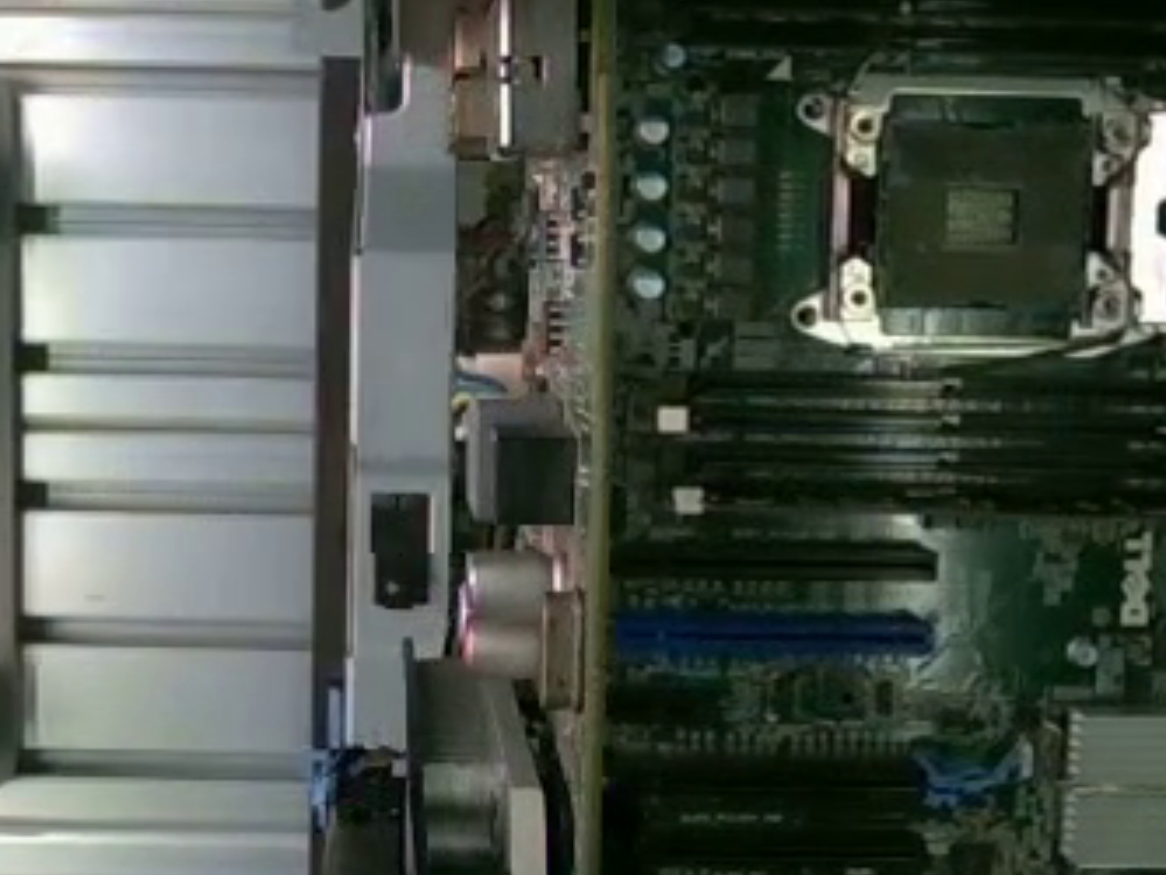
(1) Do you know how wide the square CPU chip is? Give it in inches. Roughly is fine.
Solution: Around 2 inches, I'd say.
